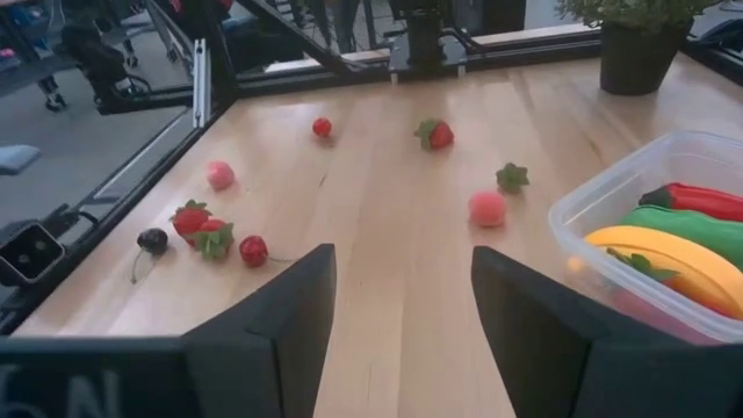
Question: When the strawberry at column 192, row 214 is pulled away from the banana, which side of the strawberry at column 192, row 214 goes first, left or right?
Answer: Left.

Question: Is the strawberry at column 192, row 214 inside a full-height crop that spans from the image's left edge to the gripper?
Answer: Yes.

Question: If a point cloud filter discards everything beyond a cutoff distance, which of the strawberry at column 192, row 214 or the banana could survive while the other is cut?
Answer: The banana.

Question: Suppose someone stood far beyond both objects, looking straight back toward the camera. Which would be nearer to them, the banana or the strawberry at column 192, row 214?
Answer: The strawberry.

